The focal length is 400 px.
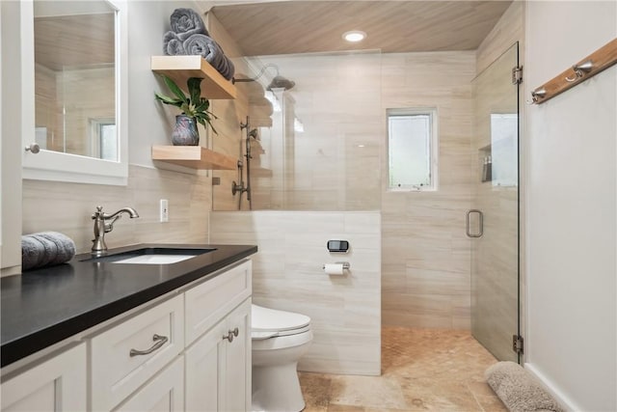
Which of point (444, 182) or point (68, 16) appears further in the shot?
point (444, 182)

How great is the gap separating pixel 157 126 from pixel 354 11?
160cm

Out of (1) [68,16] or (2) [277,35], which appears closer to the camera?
(1) [68,16]

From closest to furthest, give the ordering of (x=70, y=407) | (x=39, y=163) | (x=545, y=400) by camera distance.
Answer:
(x=70, y=407) < (x=39, y=163) < (x=545, y=400)

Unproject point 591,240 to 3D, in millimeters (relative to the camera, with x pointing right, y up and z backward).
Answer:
(1210, -148, -1694)

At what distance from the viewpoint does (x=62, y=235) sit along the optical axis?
3.82 ft

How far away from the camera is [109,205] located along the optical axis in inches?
60.8

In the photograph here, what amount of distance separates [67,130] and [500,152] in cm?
255

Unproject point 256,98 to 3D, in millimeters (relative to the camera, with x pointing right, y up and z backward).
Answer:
(-377, 782, -2896)

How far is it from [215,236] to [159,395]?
69.7 inches

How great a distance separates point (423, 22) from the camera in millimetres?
2869

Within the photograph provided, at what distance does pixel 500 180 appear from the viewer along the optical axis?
2723 mm

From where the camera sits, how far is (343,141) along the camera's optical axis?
278 centimetres

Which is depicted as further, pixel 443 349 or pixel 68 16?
pixel 443 349

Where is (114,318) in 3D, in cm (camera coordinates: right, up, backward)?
(-36, -21, -73)

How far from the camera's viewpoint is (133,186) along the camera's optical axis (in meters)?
1.72

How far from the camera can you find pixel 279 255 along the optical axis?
2559mm

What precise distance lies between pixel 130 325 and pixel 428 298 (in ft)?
10.1

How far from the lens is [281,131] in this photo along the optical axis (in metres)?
2.87

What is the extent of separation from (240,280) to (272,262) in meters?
1.05

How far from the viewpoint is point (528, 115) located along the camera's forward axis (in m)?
2.34

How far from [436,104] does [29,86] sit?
3.02m

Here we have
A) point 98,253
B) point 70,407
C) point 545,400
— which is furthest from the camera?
point 545,400
